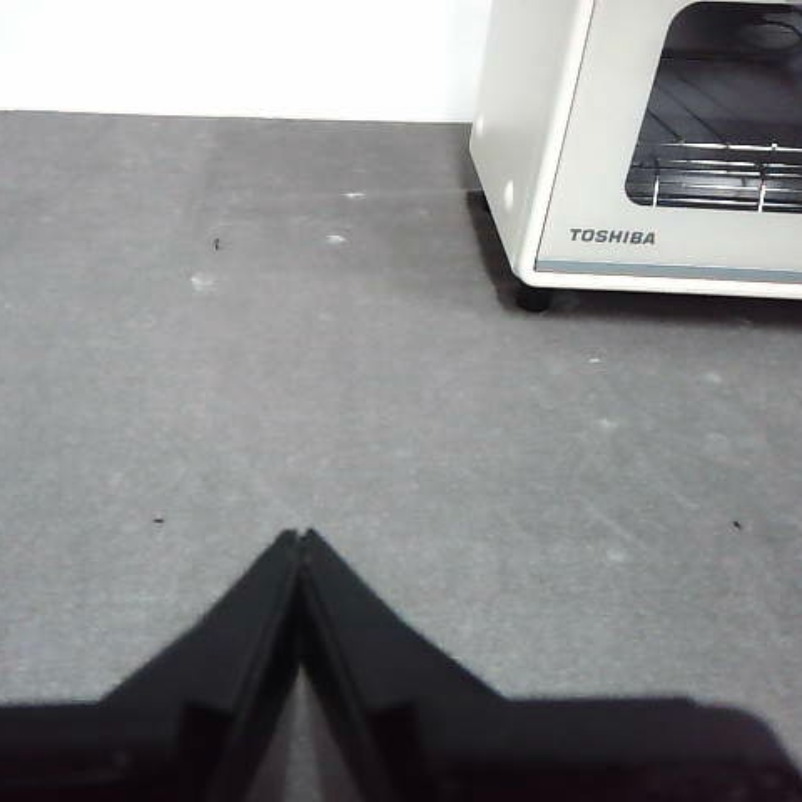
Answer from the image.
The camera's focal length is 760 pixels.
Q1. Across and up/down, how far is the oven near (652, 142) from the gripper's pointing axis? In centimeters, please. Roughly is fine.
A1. The alignment correction needed for the oven near (652, 142) in gripper coordinates is 16 centimeters right and 6 centimeters up.

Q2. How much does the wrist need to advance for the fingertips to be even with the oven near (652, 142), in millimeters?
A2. Along where the gripper points, the separation between its tips and the oven near (652, 142) is 253 millimeters.

